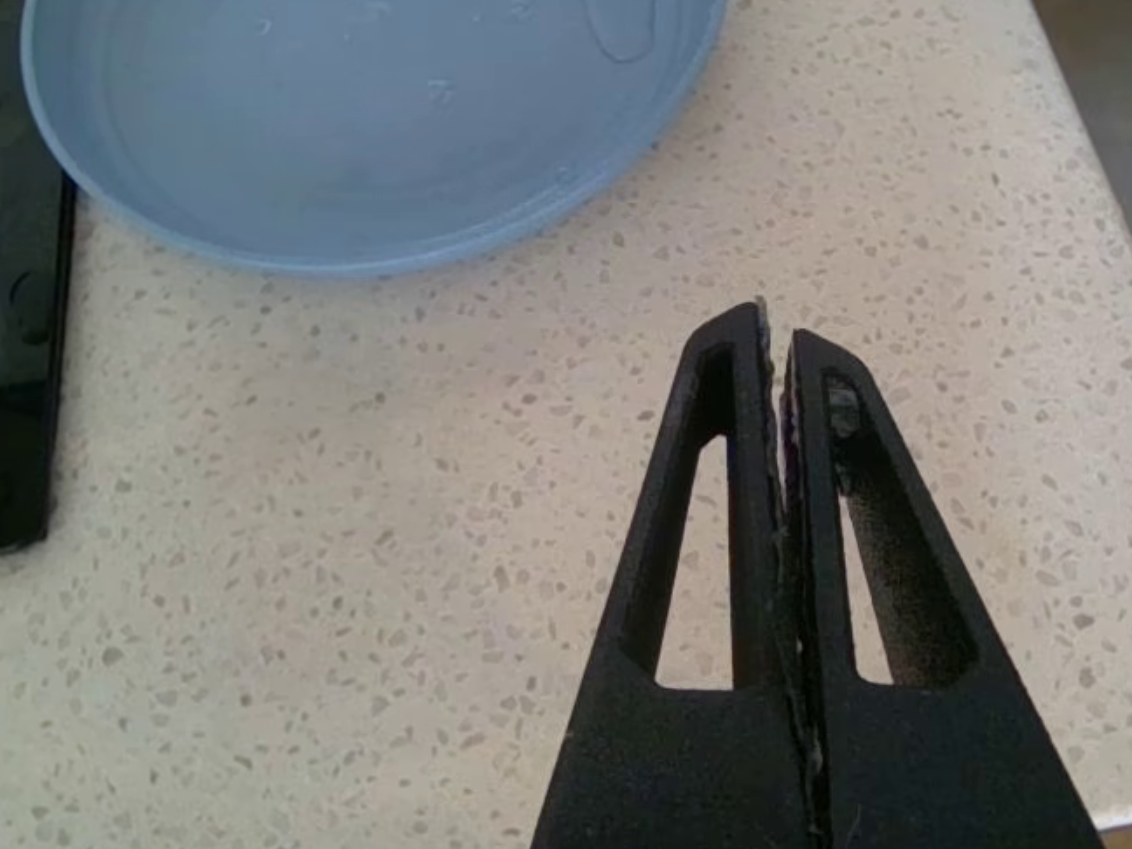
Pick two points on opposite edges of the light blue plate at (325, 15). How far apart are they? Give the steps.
Real size ~ 20.1 cm
Opposite edges: (27, 15), (722, 15)
Size in the image = 722 - 27 = 695 px
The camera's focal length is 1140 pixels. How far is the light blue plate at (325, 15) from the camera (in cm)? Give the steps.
Distance = focal length * real size / size in the image = 1140 * 20.1 / 695 = 33.0 cm
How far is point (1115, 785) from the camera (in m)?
0.245
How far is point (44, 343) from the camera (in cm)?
30.6
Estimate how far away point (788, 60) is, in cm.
33.7
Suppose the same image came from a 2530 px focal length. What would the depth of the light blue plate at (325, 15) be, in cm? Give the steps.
Distance = focal length * real size / size in the image = 2530 * 20.1 / 695 = 73.2 cm
